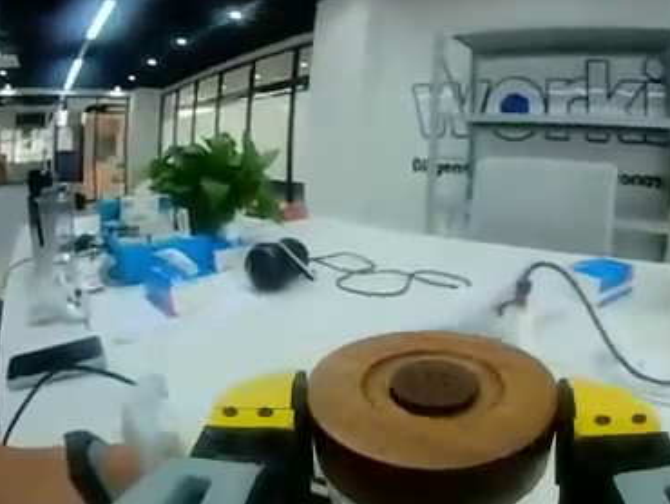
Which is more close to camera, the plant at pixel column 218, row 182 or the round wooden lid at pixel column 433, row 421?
round wooden lid
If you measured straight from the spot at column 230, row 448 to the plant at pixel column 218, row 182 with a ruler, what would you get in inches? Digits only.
33.4
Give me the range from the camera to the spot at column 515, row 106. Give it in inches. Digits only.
93.2
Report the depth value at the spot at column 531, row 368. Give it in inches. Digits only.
4.0
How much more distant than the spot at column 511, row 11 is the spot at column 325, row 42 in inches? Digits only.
40.8
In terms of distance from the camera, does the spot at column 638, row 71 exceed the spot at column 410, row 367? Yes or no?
Yes.
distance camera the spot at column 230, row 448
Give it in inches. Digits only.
3.1
